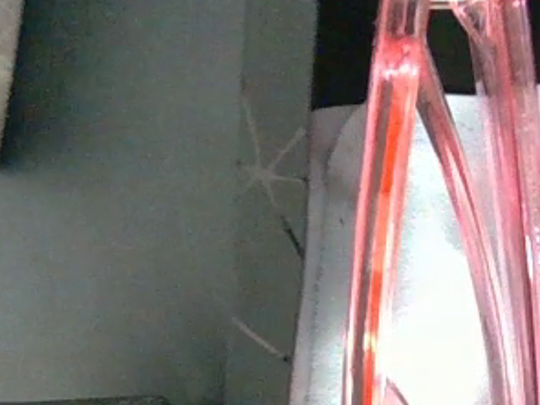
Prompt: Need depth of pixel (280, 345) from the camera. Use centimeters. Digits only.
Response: 11.4

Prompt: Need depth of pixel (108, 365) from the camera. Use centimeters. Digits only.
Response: 18.1

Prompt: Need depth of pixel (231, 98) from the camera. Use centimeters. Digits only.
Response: 16.1

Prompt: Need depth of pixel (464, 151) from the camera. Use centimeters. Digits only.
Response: 10.2

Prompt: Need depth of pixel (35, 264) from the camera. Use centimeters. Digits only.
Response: 19.7

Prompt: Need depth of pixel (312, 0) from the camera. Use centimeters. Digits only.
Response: 11.1

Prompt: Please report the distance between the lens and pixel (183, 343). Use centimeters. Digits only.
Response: 16.7

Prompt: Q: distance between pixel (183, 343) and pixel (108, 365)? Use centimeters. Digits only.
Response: 2.6

